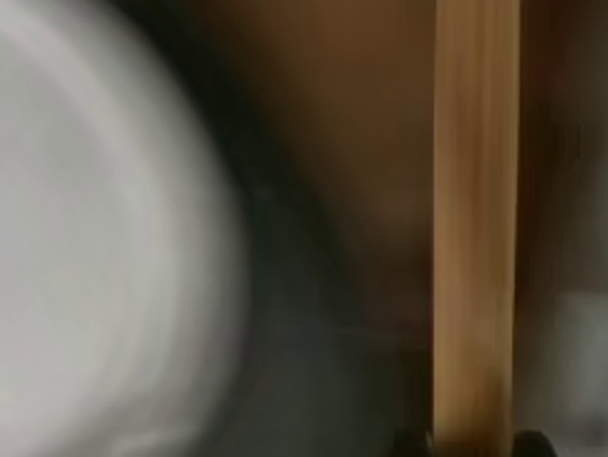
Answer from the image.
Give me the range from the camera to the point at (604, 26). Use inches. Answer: 8.4 inches
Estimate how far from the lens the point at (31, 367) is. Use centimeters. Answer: 26.2 centimeters
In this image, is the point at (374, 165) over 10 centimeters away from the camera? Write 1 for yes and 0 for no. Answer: 1
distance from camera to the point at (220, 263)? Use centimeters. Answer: 25.1 centimeters
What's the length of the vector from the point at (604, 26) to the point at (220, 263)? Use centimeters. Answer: 13.0 centimeters
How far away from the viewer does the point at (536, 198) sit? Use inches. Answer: 9.5 inches
